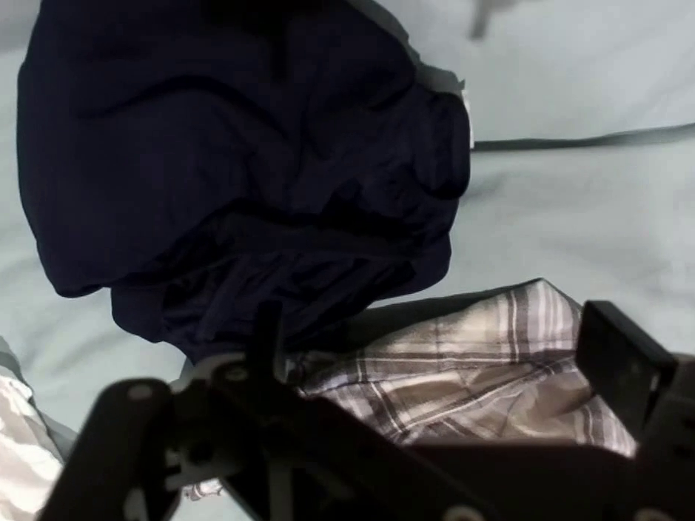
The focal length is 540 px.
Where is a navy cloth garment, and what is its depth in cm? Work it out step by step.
Pixel: (235, 186)
Edge pixels: (19, 180), (468, 180)
Apparent span = 468 - 19 = 449 px
Real span: about 25.4 cm
Depth = focal length * real span / apparent span = 540 * 25.4 / 449 = 30.5 cm
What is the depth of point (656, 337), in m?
0.415
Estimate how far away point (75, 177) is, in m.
0.295
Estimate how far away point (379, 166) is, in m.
0.311
